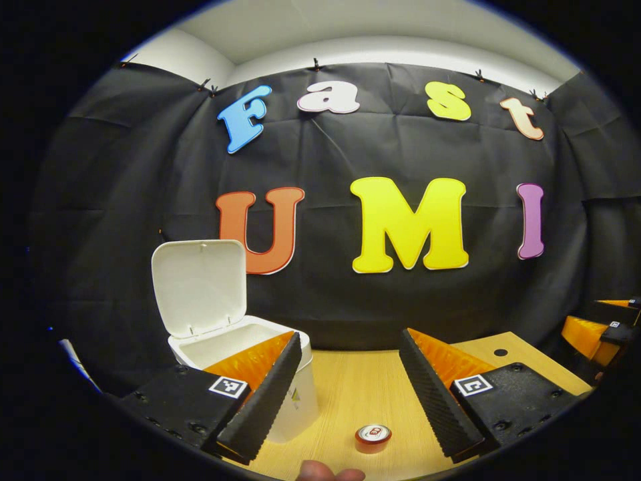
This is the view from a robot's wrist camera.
Prompt: Tell me if the spot at pixel column 226, row 104 is beyond 130 cm from the camera.
Response: No

Prompt: I need to know which is nearer the camera, the spot at pixel column 275, row 107 or the spot at pixel column 360, row 213.
Response: The spot at pixel column 360, row 213

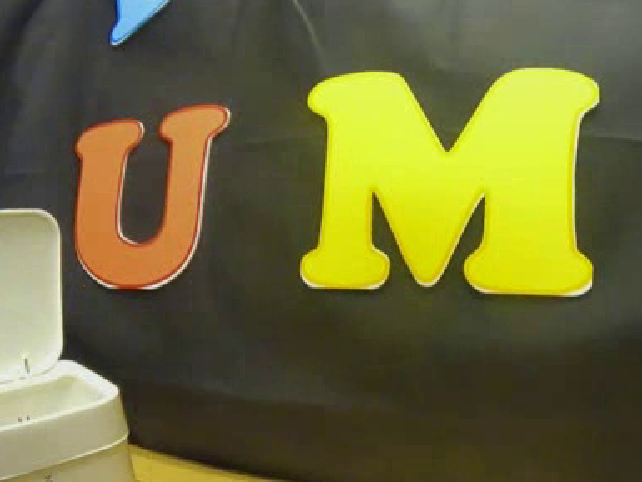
Prompt: Tell me if the spot at pixel column 389, row 436 is beyond 94 cm from the camera.
Response: No

Prompt: I need to know which is nearer the camera, the spot at pixel column 457, row 129 or the spot at pixel column 85, row 224.
Response: The spot at pixel column 457, row 129

